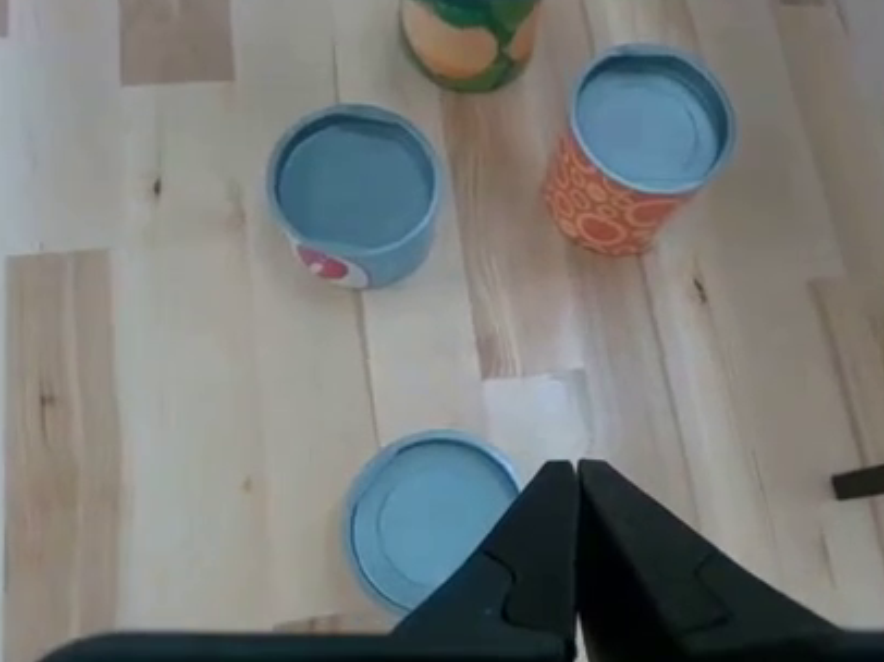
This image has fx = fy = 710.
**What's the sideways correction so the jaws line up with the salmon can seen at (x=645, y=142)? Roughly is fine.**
41 mm right.

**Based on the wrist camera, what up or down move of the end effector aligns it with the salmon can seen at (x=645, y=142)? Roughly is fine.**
44 mm up.

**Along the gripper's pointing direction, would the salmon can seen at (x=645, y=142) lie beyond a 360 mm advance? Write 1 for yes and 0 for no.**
0

